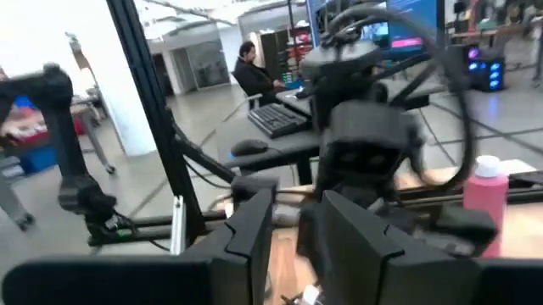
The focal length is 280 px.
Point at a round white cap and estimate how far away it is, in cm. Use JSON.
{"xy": [487, 169], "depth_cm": 37.7}
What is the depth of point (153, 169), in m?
3.633
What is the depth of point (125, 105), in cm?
391.1
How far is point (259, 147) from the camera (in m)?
0.853
